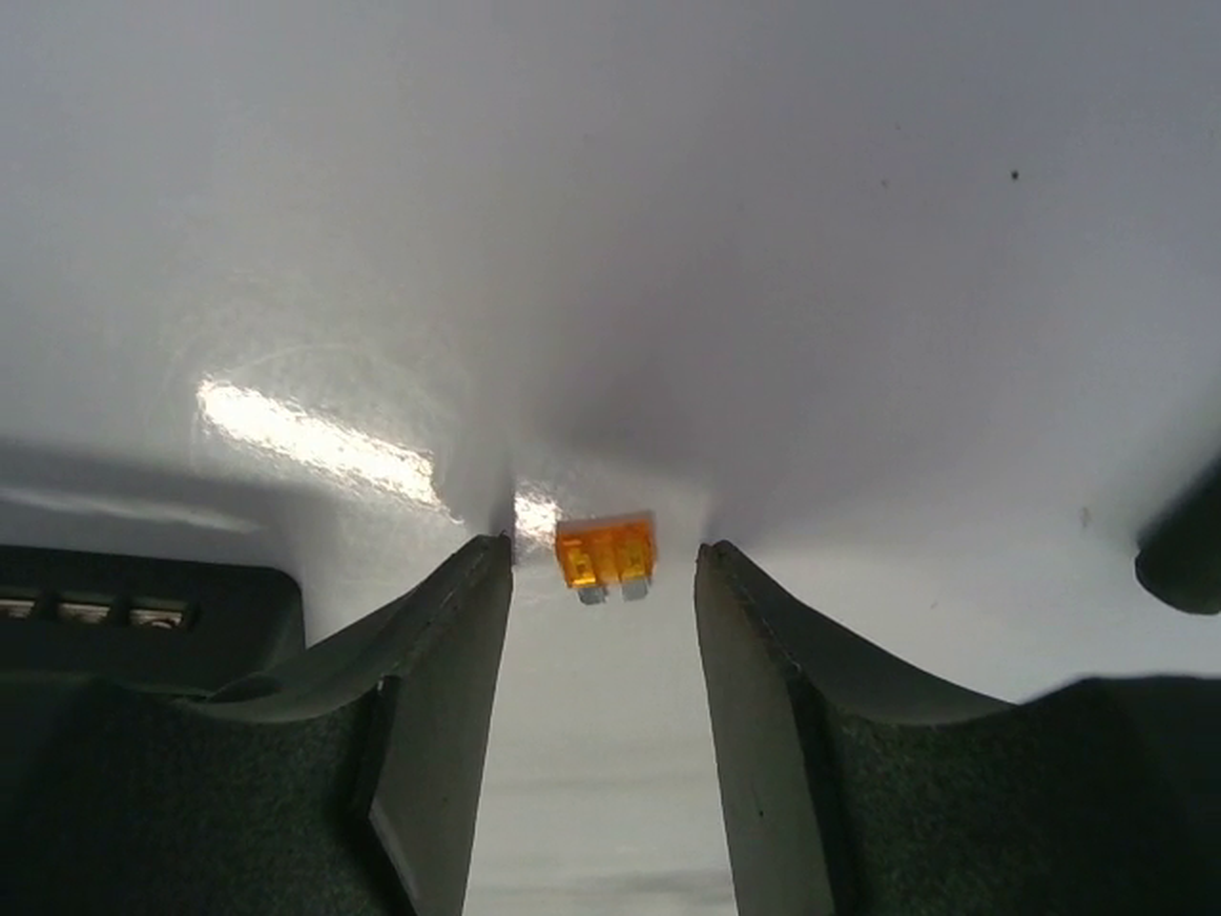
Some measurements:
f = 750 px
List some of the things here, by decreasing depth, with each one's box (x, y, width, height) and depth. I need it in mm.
small orange connector: [555, 513, 101, 90]; 150 mm
black power strip: [0, 546, 305, 151]; 134 mm

